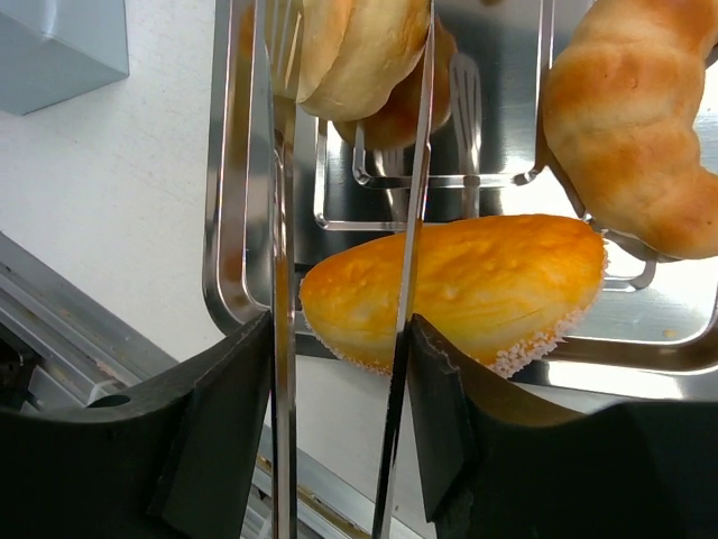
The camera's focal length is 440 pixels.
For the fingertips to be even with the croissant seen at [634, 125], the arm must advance 49 millimetres.
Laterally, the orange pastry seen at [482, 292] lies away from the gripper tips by 47 millimetres right.
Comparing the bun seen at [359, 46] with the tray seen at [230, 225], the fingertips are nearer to the bun.
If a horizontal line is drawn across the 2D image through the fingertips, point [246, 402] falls below it.
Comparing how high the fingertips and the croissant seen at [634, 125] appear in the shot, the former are lower.
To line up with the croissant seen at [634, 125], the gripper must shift right.
